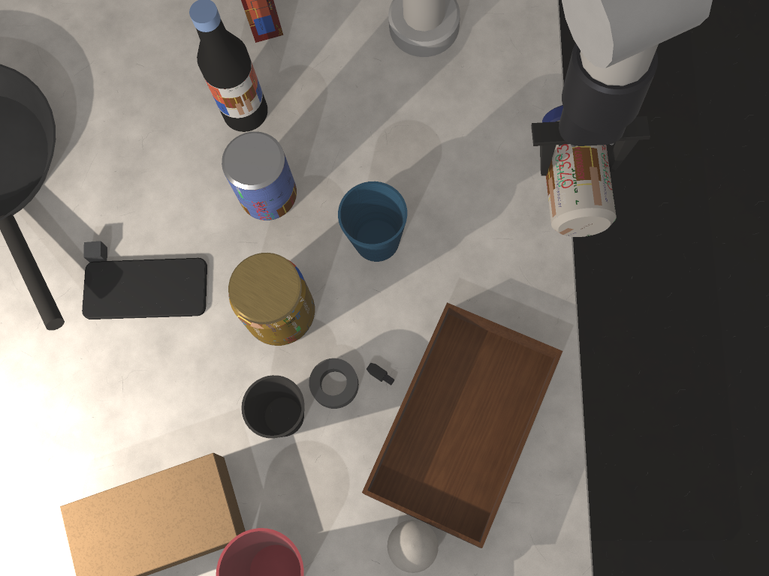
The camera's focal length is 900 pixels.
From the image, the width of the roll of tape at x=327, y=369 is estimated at 60 mm.
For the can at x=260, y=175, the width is 71 mm.
